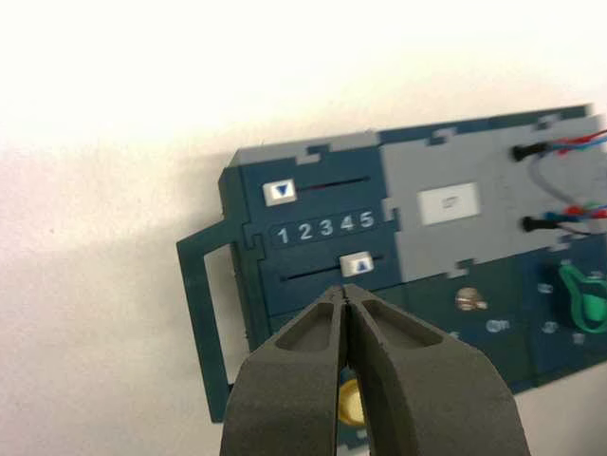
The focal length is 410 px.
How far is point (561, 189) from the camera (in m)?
0.33
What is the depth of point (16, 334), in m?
0.30
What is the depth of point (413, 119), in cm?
39.2
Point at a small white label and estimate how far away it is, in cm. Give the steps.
Position in the image: (450, 203)
Opposite edges: (446, 187), (452, 220)
Size in pixels = √((452 − 446)² + (220 − 187)²) = 34 px
Actual size ≈ 2.5 cm
Distance from the camera = focal length × actual size ÷ size in pixels = 410 × 2.5 ÷ 34 = 30.1 cm
